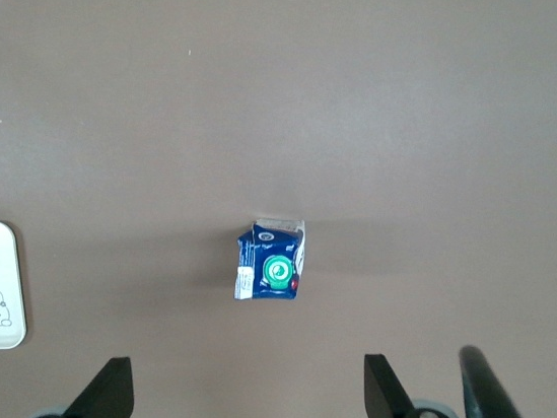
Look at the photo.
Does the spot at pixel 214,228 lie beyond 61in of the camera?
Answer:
No
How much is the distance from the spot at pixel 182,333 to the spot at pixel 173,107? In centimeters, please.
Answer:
36.8cm
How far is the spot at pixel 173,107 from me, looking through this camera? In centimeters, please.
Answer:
61.2cm
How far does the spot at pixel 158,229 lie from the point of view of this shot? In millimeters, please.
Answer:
632mm
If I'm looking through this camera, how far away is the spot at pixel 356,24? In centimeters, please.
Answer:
58.9cm
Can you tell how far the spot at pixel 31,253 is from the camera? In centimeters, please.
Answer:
64.4cm
